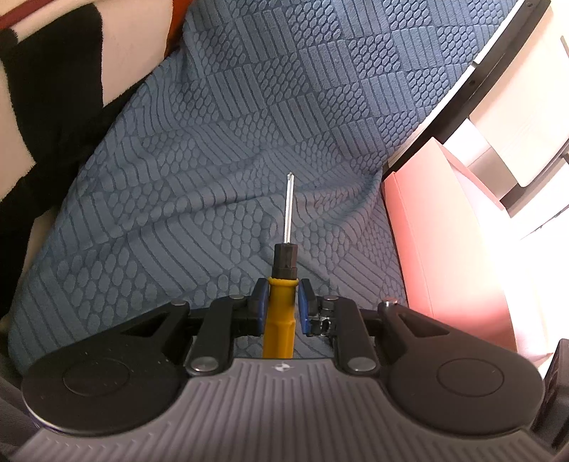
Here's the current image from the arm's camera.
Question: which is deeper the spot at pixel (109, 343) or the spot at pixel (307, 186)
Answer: spot at pixel (307, 186)

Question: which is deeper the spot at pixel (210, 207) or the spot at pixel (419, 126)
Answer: spot at pixel (419, 126)

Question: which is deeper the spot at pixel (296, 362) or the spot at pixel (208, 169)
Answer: spot at pixel (208, 169)

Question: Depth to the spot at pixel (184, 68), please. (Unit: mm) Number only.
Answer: 256

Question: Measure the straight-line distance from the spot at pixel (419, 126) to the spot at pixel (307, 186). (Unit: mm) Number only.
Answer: 223

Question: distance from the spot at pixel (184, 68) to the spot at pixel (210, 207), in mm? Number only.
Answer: 177

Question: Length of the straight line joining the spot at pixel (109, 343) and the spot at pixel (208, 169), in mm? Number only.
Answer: 211

